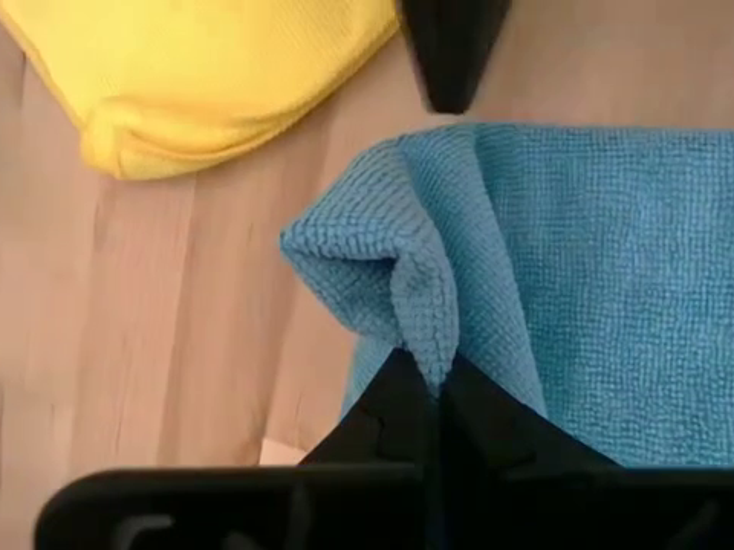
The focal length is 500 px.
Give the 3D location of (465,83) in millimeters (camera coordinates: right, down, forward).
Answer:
(24, -46, 119)

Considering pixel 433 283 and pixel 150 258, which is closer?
pixel 433 283

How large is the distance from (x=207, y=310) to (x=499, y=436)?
15.5cm

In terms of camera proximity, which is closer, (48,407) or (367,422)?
(367,422)

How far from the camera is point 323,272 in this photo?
0.105m

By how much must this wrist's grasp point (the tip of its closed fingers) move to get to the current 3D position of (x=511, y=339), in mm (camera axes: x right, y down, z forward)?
(18, -4, 6)

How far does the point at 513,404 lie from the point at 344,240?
0.147 ft

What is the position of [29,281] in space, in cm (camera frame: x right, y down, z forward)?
(-15.1, 0.3, 22.8)

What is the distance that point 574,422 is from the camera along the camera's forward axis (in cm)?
14.4

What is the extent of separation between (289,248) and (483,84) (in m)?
0.093

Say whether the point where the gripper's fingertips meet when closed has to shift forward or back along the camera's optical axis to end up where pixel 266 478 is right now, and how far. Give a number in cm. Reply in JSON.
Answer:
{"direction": "back", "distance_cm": 7.3}

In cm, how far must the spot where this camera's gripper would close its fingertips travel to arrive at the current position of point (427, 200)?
3.8

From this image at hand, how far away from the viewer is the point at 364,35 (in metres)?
0.164

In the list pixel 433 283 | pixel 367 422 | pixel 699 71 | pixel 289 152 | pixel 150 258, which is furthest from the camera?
pixel 150 258

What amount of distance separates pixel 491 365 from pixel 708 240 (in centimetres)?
8.0

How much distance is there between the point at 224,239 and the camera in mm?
194

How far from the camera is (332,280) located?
0.343 ft

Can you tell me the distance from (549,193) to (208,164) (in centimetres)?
12.3

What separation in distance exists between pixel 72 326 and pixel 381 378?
18.9cm

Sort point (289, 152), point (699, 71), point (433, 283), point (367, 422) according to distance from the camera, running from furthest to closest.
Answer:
1. point (289, 152)
2. point (699, 71)
3. point (433, 283)
4. point (367, 422)

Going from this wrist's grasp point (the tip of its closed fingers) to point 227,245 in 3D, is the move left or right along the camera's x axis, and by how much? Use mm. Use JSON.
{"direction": "left", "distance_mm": 69}

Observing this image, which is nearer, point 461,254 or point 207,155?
point 461,254

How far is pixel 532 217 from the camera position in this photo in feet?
0.481

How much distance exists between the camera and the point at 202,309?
19.9cm

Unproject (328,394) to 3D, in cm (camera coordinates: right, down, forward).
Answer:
(-1.4, 4.4, 18.4)

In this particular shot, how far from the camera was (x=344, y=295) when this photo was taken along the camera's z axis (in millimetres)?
105

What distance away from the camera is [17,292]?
23.1 cm
